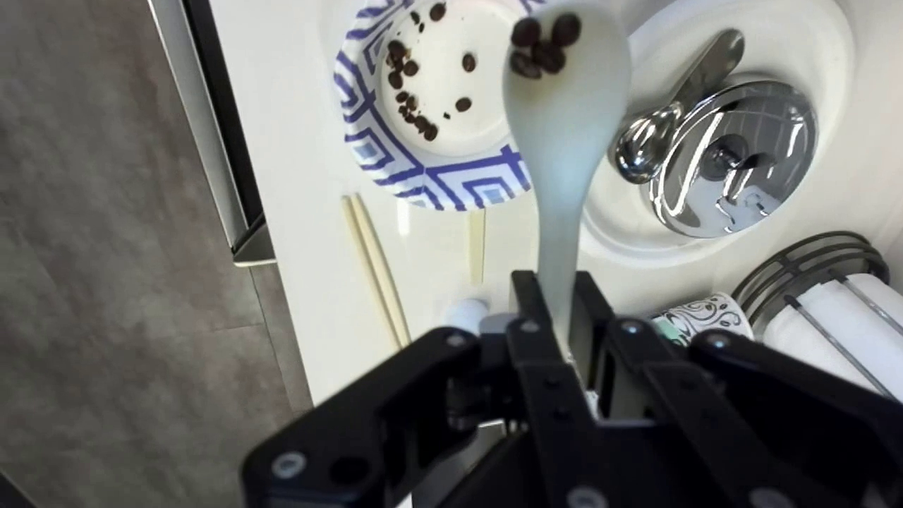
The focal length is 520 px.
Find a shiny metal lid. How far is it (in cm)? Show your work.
Location: (738, 161)
Endpoints: (697, 237), (777, 82)
Span in the image = √((777 − 697)² + (237 − 82)²) = 174 px
True span ≈ 11.9 cm
Distance = focal length × true span / span in the image = 520 × 11.9 / 174 = 35.6 cm
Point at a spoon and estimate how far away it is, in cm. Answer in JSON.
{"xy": [640, 149], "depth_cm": 34.4}
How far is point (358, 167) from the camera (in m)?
0.33
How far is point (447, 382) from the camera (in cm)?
11.1
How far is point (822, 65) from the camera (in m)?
0.36
